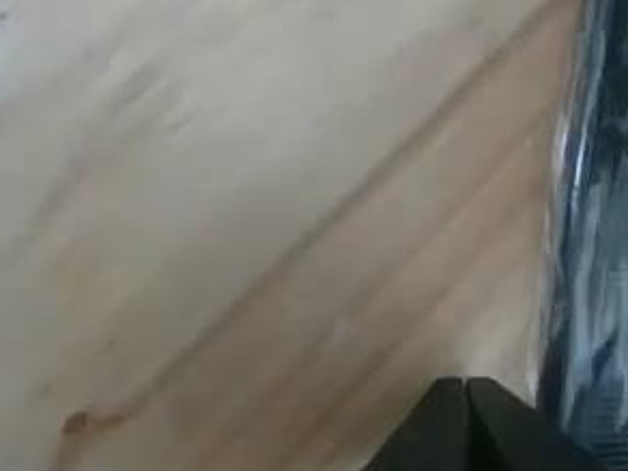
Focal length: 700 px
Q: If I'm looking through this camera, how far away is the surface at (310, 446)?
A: 7.9 cm
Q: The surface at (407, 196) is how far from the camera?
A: 8.0 cm
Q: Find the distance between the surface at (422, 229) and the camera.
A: 8.1 cm
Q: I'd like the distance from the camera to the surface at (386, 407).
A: 8.1 cm
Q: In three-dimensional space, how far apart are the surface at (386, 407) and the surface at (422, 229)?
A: 2.2 cm
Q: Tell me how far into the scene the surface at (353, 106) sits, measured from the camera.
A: 7.7 cm
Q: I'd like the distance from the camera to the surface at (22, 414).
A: 7.3 cm
